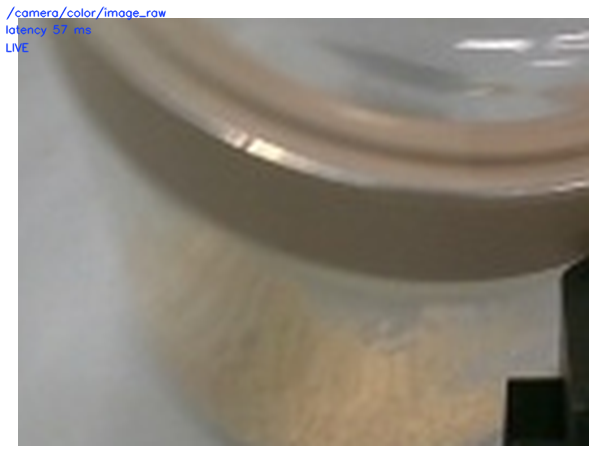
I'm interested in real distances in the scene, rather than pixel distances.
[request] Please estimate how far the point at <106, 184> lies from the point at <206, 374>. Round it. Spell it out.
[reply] four centimetres
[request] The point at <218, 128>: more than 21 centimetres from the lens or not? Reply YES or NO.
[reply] NO
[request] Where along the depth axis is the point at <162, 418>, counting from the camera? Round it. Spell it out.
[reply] seventeen centimetres
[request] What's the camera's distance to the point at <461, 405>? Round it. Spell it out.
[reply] sixteen centimetres
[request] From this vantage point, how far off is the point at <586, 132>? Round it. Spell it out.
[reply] nine centimetres
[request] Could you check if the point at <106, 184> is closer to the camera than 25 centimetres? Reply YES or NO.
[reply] YES
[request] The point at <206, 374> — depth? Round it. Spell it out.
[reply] seventeen centimetres
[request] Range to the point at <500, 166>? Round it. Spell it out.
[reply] nine centimetres
